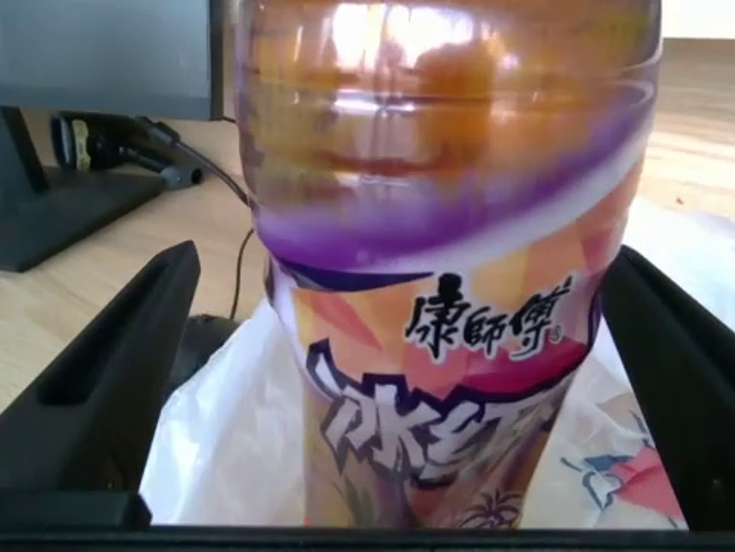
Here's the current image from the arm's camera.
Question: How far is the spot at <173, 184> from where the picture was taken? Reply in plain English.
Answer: The estimated depth of the spot at <173, 184> from the camera is 19.7 inches.

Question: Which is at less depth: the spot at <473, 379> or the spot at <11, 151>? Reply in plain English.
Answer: In the depth comparison of the spot at <473, 379> and the spot at <11, 151>, the closer one is the spot at <473, 379>.

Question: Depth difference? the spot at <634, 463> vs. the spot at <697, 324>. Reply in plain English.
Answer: The spot at <634, 463> sits deeper in the scene than the spot at <697, 324>, by 4.9 inches.

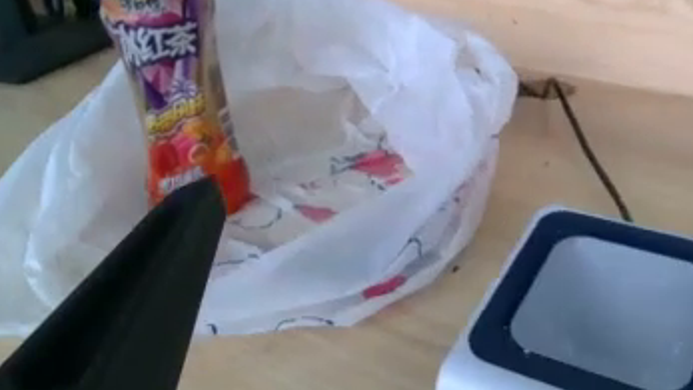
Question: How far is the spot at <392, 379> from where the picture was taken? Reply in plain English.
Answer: The estimated depth of the spot at <392, 379> from the camera is 12.0 inches.

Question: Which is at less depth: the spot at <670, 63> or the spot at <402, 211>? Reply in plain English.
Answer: In the depth comparison of the spot at <670, 63> and the spot at <402, 211>, the closer one is the spot at <402, 211>.

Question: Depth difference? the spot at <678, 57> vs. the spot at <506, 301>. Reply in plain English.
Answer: The spot at <678, 57> sits deeper in the scene than the spot at <506, 301>, by 11.9 inches.

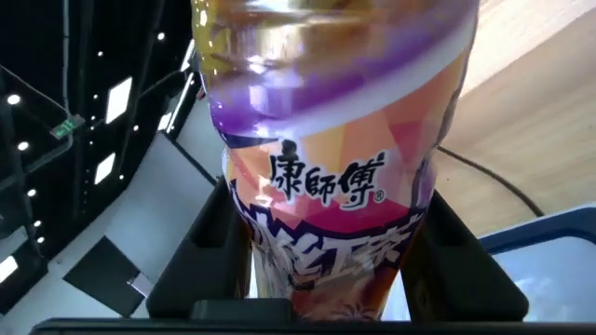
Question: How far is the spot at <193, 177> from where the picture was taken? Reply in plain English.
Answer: The estimated depth of the spot at <193, 177> from the camera is 27.9 inches.

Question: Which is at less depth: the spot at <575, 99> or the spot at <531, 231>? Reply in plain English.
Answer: In the depth comparison of the spot at <575, 99> and the spot at <531, 231>, the closer one is the spot at <531, 231>.

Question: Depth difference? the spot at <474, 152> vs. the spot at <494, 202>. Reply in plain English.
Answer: The spot at <474, 152> sits deeper in the scene than the spot at <494, 202>, by 2.9 inches.

